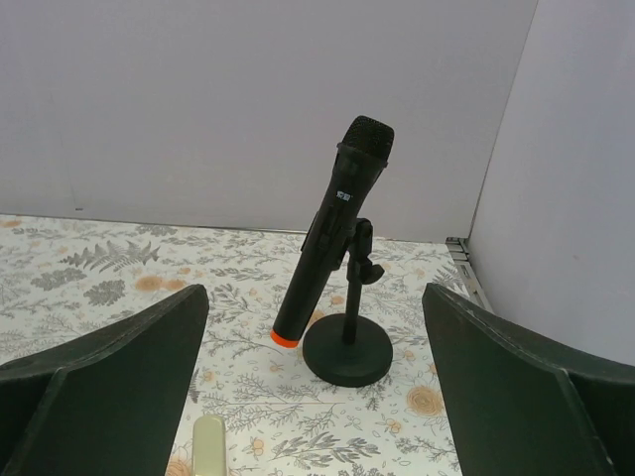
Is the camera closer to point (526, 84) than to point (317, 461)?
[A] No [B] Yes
A
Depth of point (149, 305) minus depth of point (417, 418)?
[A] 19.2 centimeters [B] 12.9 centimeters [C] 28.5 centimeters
B
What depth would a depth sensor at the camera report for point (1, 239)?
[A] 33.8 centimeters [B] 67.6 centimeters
B
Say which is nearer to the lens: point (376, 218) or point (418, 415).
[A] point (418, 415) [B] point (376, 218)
A
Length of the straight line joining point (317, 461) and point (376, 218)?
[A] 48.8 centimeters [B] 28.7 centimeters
A
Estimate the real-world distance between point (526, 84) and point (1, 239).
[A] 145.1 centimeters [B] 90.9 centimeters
B
